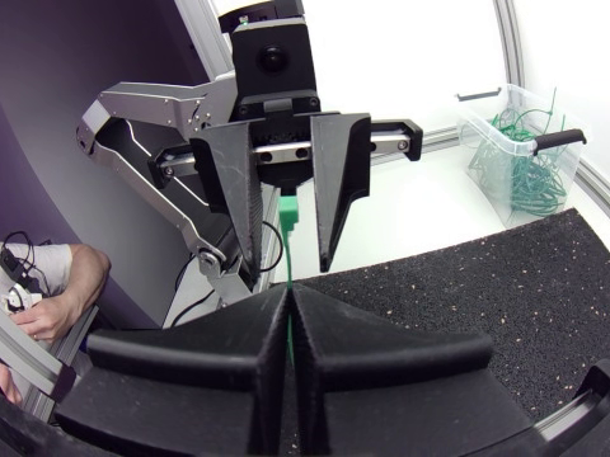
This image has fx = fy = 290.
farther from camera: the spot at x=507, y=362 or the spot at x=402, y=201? the spot at x=402, y=201
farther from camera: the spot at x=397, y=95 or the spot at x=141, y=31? the spot at x=141, y=31
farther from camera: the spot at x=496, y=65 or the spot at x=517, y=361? the spot at x=496, y=65
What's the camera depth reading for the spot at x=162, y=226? 1598 millimeters
